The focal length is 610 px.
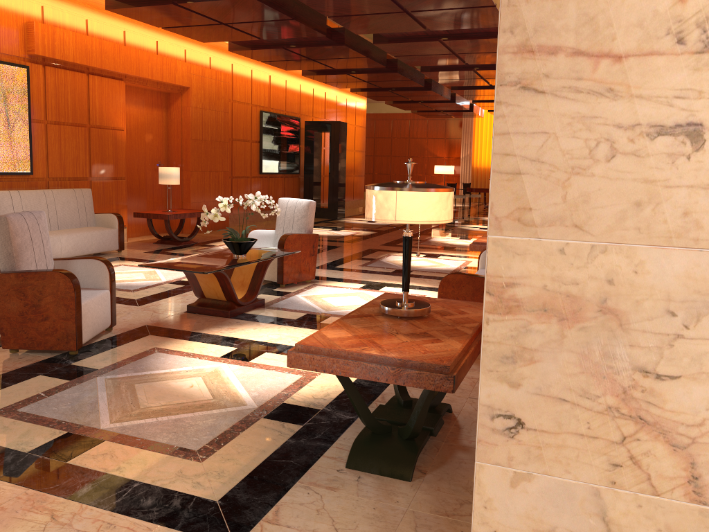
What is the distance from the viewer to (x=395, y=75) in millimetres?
12807

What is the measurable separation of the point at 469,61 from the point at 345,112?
8292 millimetres

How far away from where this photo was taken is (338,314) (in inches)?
223

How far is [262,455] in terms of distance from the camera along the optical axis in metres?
2.89

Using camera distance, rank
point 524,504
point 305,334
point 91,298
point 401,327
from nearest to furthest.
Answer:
point 524,504 < point 401,327 < point 91,298 < point 305,334

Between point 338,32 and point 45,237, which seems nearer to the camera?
point 45,237

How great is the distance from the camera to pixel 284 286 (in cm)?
686

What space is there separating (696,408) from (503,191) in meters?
0.67

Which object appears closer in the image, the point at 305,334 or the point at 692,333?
the point at 692,333

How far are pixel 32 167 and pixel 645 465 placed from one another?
28.6ft

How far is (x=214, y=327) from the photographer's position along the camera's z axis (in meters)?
5.13

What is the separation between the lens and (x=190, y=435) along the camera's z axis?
10.1 feet

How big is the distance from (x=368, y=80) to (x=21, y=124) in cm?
750

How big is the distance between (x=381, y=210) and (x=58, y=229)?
6.90m

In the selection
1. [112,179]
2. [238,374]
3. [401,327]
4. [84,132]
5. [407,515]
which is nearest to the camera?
[407,515]

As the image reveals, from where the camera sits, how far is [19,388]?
3.64 metres

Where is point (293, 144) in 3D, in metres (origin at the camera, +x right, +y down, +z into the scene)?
(-1.56, -2.47, 15.61)

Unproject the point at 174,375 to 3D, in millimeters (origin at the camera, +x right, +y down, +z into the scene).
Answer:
(-1153, 862, 3936)

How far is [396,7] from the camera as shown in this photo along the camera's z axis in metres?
7.42

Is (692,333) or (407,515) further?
(407,515)

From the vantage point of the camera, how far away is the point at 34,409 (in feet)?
11.0

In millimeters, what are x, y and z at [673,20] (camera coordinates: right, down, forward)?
(700, -485, 1346)

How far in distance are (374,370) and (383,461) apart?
1.83 ft
